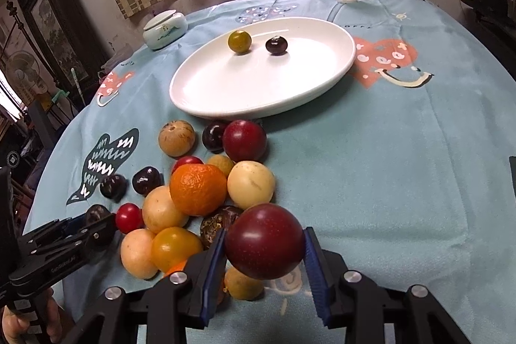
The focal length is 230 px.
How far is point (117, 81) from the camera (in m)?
0.48
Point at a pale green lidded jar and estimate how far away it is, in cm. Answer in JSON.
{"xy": [165, 30], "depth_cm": 48.9}
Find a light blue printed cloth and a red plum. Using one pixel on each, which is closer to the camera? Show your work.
Light blue printed cloth: pixel (400, 175), depth ≈ 16.9 cm
Red plum: pixel (264, 240), depth ≈ 10.2 cm
Depths: 10.2 < 16.9
Closer to the camera: red plum
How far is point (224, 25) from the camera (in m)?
0.49
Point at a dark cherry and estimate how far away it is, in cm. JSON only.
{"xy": [276, 45], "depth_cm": 29.5}
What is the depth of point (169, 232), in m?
0.16
